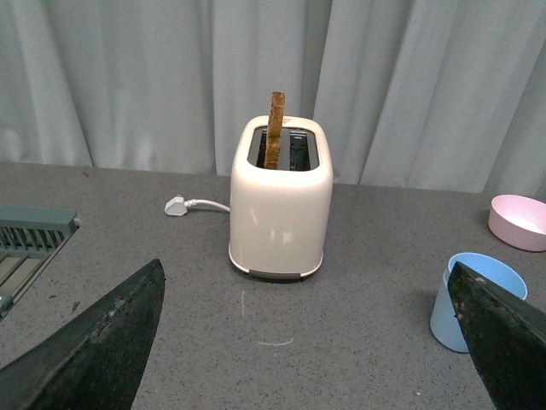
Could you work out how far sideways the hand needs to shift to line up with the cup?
Right: 19.2 cm.
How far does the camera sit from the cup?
39.4 cm.
